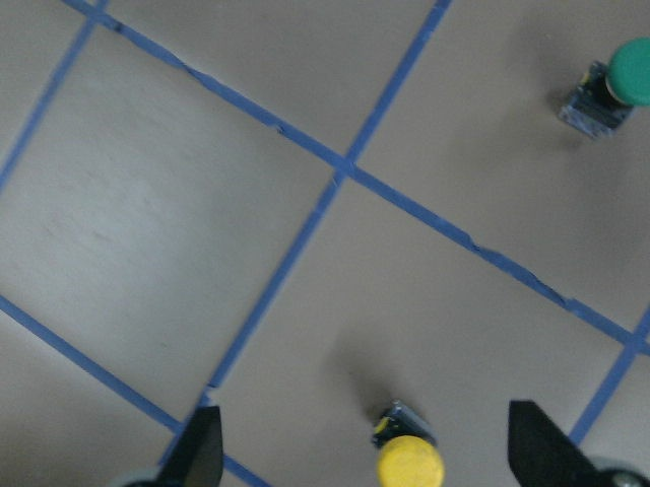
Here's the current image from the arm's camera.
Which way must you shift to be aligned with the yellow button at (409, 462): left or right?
Right
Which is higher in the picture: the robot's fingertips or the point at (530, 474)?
The robot's fingertips
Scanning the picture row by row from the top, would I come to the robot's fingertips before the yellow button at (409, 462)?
Yes
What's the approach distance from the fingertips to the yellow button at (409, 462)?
11.0 centimeters
